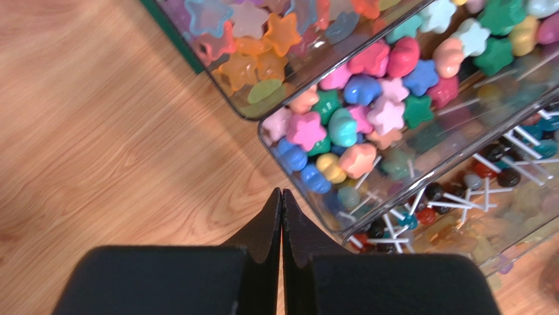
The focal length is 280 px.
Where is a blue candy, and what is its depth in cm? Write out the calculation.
Location: (315, 182)
Edge pixels: (303, 168), (325, 192)
Apparent size = sqrt((325 - 303)^2 + (192 - 168)^2) = 33 px
Actual size: about 2.2 cm
Distance = focal length * actual size / apparent size = 280 * 2.2 / 33 = 18.7 cm
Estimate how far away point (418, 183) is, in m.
0.16
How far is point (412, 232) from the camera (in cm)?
22.2
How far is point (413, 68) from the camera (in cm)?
17.3
